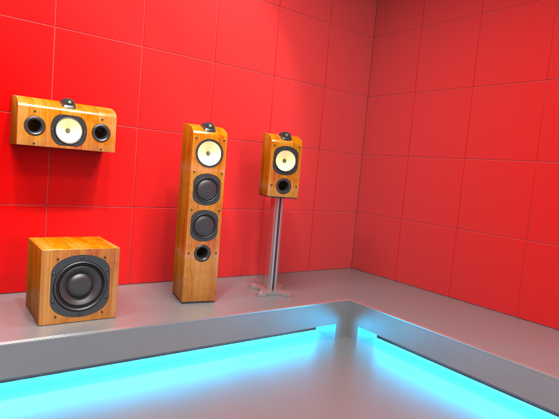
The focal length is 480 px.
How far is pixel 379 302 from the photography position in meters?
3.19

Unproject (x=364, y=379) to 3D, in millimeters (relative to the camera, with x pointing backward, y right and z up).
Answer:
(-2555, 448, -900)

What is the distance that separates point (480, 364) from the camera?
96.2 inches

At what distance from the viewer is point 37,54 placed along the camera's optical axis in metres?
2.65

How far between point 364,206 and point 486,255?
1169 millimetres

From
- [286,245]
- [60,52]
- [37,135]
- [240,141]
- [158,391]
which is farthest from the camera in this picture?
[286,245]

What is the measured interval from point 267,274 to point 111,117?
1366 millimetres

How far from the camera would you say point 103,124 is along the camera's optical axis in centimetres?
268

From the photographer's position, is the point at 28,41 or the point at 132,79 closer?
the point at 28,41

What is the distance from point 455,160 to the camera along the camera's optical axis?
3479mm

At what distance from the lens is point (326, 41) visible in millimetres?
3833

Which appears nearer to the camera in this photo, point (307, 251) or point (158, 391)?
point (158, 391)

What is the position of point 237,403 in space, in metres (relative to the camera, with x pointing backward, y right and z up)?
(-2.19, -0.19, -0.88)

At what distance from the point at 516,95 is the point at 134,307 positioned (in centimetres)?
270

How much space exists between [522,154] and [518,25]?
0.84m

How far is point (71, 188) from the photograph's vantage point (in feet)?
9.31

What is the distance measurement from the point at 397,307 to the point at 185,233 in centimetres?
142

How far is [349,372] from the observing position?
8.65 feet

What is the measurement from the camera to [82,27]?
9.09 feet

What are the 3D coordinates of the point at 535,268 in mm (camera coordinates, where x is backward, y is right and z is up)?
(-3013, 1592, -369)

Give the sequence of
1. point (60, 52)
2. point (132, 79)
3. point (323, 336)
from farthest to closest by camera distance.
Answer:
point (323, 336)
point (132, 79)
point (60, 52)

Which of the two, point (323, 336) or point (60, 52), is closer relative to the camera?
point (60, 52)

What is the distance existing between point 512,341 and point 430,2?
2.52 m
